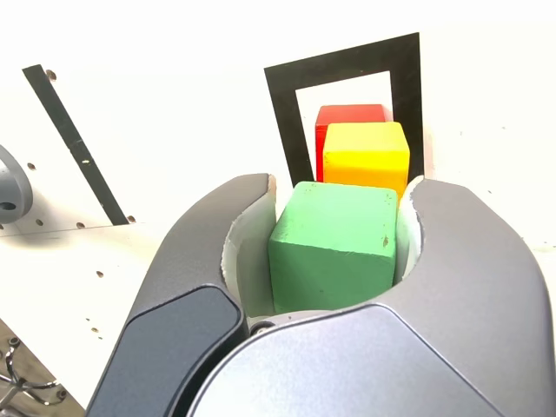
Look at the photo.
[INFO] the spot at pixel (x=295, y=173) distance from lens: 26.3 centimeters
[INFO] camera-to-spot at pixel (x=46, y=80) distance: 26.4 centimeters
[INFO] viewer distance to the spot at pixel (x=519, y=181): 23.1 centimeters
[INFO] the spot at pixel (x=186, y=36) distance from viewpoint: 22.5 centimeters
